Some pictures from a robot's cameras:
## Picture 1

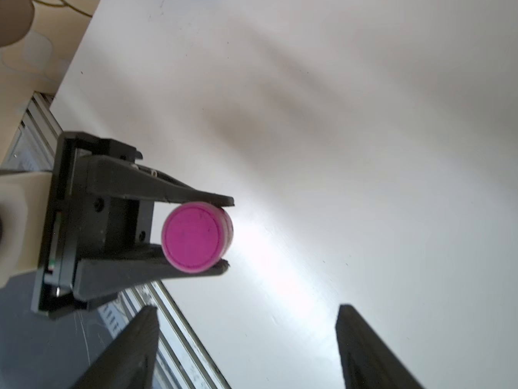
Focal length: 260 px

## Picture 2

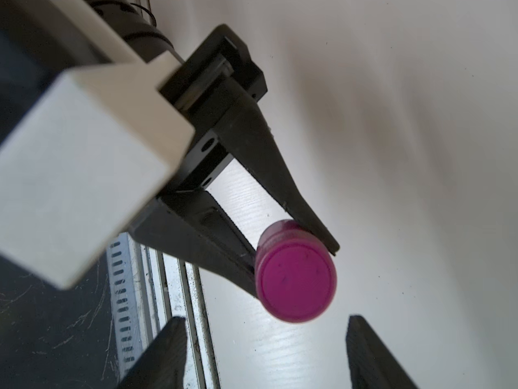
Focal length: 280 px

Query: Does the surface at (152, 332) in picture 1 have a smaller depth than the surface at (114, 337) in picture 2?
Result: yes
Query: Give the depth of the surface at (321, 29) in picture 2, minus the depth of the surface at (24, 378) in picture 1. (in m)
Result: -0.184 m
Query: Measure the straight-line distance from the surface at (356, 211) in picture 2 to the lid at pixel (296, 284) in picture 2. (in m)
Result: 0.179 m
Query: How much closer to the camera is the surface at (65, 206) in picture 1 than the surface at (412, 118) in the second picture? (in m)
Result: 0.115 m
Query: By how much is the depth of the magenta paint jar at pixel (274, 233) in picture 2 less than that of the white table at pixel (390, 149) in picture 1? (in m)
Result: 0.131 m
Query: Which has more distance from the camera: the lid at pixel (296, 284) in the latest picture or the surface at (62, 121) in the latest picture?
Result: the lid at pixel (296, 284) in the latest picture
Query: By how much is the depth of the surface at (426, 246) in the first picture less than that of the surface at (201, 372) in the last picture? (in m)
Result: 0.064 m
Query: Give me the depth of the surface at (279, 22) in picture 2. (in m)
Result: 0.321 m
